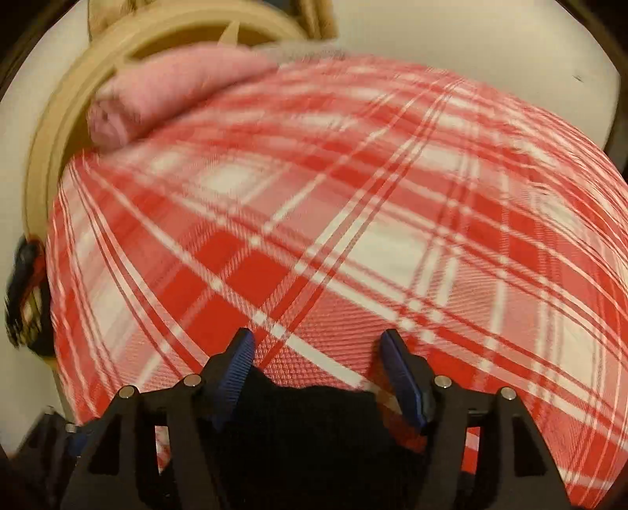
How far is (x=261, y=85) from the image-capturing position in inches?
19.58

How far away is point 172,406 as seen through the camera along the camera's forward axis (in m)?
0.06

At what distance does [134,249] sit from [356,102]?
1.284ft

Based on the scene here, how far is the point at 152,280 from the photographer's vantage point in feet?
0.53

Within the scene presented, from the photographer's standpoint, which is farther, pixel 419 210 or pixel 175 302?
pixel 419 210

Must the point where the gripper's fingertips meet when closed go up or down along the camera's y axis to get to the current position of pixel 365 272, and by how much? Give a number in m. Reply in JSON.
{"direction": "up", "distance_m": 0.035}

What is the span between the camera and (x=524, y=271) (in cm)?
13.3

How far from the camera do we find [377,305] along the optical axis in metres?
0.14

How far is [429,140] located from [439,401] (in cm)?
30.2

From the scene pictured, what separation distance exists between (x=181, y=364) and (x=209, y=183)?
0.18 m

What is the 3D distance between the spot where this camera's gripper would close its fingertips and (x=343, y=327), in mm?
15

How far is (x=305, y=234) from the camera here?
172 mm

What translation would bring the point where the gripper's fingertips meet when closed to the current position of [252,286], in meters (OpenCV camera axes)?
(-0.043, -0.026, 0.022)

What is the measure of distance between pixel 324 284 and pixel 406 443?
10.4 cm

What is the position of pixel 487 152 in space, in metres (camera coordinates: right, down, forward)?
(0.232, -0.161, 0.238)

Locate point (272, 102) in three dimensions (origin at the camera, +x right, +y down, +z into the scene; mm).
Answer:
(-85, -325, 380)

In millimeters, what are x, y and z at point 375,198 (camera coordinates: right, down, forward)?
(48, -59, 190)

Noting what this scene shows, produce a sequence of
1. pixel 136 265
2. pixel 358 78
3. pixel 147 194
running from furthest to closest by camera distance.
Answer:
pixel 358 78, pixel 147 194, pixel 136 265

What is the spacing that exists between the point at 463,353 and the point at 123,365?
0.752 feet

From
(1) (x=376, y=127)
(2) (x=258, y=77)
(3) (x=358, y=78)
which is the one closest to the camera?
(1) (x=376, y=127)

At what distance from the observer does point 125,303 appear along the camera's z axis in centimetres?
15.3

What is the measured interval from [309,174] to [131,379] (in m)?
0.23

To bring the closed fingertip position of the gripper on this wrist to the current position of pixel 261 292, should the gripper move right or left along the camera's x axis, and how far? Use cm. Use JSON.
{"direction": "left", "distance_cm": 3.6}

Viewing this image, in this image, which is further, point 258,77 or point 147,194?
point 258,77

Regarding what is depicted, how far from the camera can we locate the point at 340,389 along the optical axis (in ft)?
0.37

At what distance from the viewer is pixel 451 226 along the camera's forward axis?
16.7 centimetres

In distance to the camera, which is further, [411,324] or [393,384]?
[411,324]
